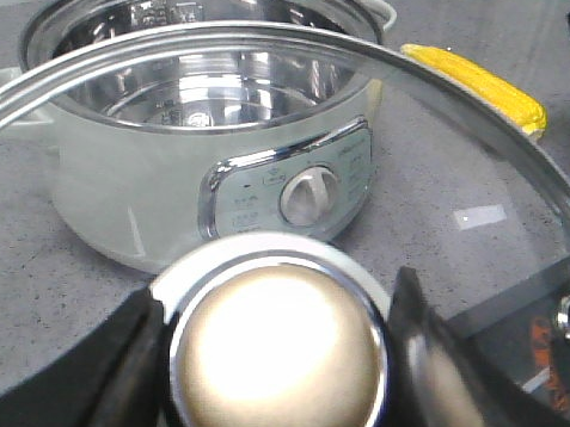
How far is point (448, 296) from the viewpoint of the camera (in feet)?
1.330

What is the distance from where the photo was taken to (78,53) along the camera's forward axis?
0.585ft

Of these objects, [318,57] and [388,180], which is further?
[388,180]

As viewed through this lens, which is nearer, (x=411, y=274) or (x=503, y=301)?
(x=411, y=274)

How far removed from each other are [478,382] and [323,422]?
2.9cm

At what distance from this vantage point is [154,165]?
1.053 ft

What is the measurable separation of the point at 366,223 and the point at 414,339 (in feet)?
1.155

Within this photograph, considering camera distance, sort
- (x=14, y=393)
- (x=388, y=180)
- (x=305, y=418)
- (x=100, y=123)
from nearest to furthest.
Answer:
(x=14, y=393) < (x=305, y=418) < (x=100, y=123) < (x=388, y=180)

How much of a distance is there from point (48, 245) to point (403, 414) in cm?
37.9

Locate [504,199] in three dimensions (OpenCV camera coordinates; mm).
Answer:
(180, -11, 480)

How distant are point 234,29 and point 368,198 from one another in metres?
0.304

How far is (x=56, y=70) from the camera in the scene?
0.177 meters

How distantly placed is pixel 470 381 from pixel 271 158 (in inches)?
9.79

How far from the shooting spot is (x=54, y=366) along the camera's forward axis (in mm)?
86

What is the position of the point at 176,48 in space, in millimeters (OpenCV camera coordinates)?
(-34, -52, 185)

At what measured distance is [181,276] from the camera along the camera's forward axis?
12.1 cm

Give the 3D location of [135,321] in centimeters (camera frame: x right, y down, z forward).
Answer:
(-2.6, 1.9, 10.2)

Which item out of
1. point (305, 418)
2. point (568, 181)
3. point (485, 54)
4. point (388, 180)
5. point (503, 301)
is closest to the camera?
point (305, 418)

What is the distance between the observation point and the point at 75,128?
325 millimetres

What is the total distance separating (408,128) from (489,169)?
8.6 cm

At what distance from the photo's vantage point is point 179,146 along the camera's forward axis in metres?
0.312

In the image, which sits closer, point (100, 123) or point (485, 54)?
point (100, 123)

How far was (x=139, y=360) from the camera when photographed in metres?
0.098
